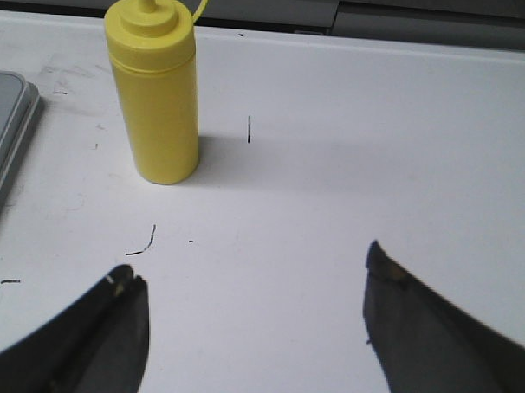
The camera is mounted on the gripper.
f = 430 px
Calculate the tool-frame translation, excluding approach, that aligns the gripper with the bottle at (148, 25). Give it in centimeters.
6.7 centimeters left, 6.4 centimeters up

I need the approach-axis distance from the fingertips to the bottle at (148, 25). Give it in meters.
0.195 meters

